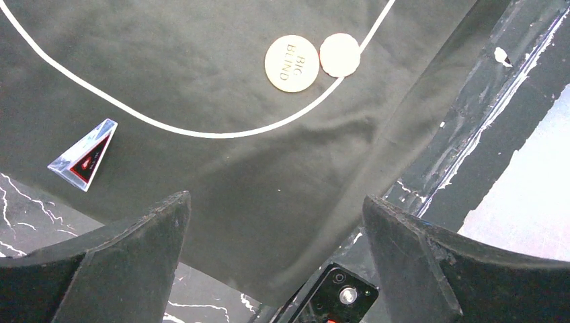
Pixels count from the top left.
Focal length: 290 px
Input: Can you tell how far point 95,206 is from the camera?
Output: It's about 27.5 cm away.
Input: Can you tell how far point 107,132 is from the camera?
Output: It's about 25.2 cm away.
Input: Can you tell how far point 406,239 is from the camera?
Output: It's about 9.8 cm away.
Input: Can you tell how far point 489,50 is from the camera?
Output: It's about 29.4 cm away.
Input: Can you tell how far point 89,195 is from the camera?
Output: It's about 27.2 cm away.
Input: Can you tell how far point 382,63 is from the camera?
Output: It's about 28.1 cm away.
